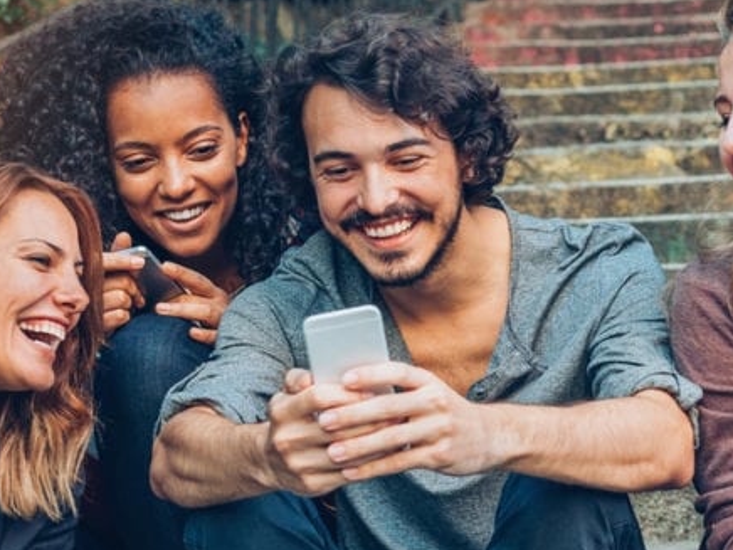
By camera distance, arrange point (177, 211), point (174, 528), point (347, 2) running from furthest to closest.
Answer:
point (347, 2), point (177, 211), point (174, 528)

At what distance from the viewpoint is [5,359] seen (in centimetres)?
212

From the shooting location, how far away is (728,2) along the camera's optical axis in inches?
87.7

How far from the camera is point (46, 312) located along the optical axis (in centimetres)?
217

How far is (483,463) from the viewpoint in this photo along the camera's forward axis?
74.6 inches

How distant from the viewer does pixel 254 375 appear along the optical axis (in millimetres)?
2198

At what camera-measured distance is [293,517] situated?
201 centimetres

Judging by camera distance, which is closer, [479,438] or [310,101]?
[479,438]

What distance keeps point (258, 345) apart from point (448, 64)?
1.75 feet

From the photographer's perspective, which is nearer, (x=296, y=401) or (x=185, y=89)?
(x=296, y=401)

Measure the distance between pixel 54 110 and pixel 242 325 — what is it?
0.77 m

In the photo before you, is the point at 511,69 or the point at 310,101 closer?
the point at 310,101

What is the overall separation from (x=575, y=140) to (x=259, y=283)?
273 cm

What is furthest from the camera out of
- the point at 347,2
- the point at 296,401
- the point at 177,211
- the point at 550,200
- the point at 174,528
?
the point at 347,2

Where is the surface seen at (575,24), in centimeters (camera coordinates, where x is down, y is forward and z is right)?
(-104, 618, 87)

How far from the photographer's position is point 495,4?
645 cm

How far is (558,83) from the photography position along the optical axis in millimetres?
5503

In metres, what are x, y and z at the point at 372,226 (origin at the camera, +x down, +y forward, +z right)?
(-0.07, 2.29, 0.01)

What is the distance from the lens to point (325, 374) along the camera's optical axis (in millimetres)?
1855

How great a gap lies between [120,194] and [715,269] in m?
1.18

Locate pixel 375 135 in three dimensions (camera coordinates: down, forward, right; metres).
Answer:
(-0.21, 2.31, 0.02)

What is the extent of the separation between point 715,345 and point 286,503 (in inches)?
25.2

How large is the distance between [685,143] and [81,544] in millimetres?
2746
